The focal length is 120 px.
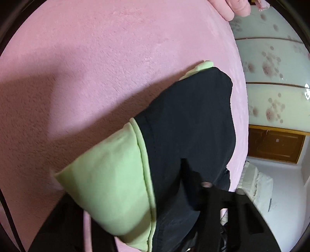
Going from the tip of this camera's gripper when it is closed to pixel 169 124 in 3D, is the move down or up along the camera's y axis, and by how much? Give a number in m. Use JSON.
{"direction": "up", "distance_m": 0.041}

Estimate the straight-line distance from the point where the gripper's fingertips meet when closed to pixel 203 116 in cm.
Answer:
9.0

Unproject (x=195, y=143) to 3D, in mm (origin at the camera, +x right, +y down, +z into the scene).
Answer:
(50, 16, 138)

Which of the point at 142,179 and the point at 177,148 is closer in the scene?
the point at 142,179

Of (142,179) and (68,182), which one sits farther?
(142,179)

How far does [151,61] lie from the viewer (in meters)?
0.111

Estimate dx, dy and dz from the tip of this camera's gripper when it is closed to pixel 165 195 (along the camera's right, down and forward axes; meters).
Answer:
(0.011, 0.024, -0.034)

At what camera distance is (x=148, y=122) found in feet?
0.311

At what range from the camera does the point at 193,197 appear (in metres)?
0.069

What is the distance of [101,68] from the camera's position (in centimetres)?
8.1

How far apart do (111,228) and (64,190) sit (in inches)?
1.91

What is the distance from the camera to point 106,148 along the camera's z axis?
0.072 metres

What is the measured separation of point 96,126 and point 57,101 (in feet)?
0.128

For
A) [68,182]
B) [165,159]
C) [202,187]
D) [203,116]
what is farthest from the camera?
[203,116]

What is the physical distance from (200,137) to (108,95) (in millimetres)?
117

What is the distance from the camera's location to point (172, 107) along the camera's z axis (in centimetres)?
11.6

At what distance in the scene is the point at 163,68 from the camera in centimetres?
12.3

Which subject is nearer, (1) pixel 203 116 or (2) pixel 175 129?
(2) pixel 175 129

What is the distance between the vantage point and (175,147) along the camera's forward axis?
112 mm

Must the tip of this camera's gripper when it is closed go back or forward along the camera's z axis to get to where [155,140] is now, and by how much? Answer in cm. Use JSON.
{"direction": "back", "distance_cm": 3.5}

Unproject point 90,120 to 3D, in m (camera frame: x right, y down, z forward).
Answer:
(-0.050, -0.009, 0.083)

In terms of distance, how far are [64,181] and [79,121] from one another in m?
0.045

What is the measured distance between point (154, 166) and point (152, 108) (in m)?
0.048

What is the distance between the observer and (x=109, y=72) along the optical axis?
0.086 metres

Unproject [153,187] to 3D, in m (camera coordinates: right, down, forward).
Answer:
(-0.001, 0.047, 0.090)

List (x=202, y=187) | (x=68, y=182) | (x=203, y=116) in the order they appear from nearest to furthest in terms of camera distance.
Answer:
(x=68, y=182) → (x=202, y=187) → (x=203, y=116)

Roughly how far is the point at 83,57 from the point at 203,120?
154mm
